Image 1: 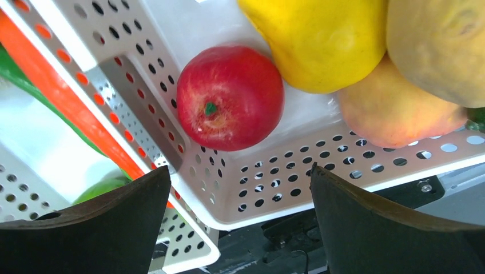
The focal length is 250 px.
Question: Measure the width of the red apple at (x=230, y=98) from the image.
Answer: Something like 7.0 centimeters.

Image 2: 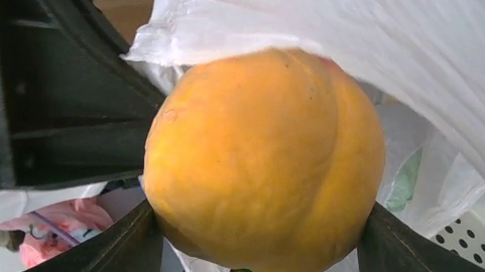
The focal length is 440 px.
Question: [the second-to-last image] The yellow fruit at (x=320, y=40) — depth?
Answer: Approximately 12.7 centimeters.

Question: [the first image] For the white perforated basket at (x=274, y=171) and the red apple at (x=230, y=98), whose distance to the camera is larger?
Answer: The white perforated basket is further.

